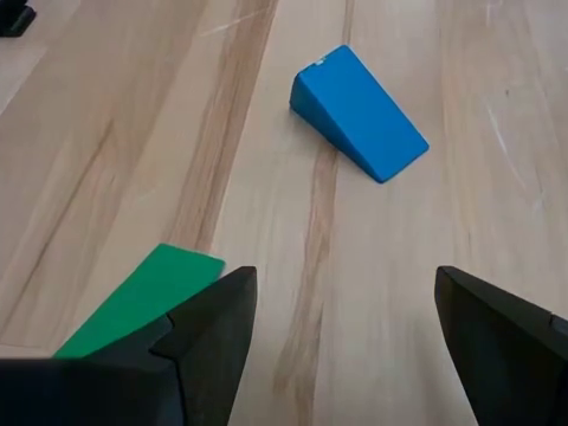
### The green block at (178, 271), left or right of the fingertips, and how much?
left by 6.0 cm

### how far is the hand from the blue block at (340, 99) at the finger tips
8.2 cm

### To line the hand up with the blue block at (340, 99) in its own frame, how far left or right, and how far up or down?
right by 0.2 cm and up by 4.4 cm

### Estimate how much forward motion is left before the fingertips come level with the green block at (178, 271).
3.1 cm

